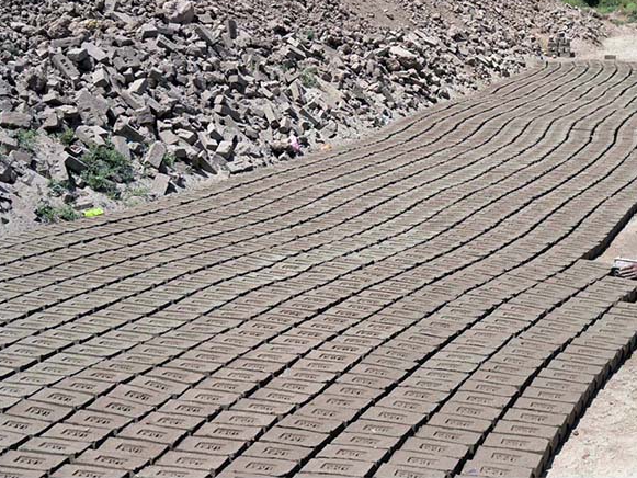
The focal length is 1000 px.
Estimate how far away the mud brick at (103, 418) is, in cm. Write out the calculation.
Edges: (65, 421), (132, 418)
Actual size ~ 27.9 cm
Size in the image = sqrt((132 - 65)**2 + (421 - 418)**2) = 67 px
Depth = focal length * actual size / size in the image = 1000 * 27.9 / 67 = 416.4 cm
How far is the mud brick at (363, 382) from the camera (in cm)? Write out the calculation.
Edges: (337, 379), (395, 383)
Actual size ~ 26.5 cm
Size in the image = sqrt((395 - 337)**2 + (383 - 379)**2) = 58 px
Depth = focal length * actual size / size in the image = 1000 * 26.5 / 58 = 456.9 cm
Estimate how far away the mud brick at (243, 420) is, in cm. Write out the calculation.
Edges: (216, 416), (273, 422)
Actual size ~ 23.8 cm
Size in the image = sqrt((273 - 216)**2 + (422 - 416)**2) = 57 px
Depth = focal length * actual size / size in the image = 1000 * 23.8 / 57 = 417.5 cm
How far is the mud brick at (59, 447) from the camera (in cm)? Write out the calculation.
Edges: (18, 449), (90, 444)
Actual size ~ 28.1 cm
Size in the image = sqrt((90 - 18)**2 + (449 - 444)**2) = 72 px
Depth = focal length * actual size / size in the image = 1000 * 28.1 / 72 = 390.3 cm
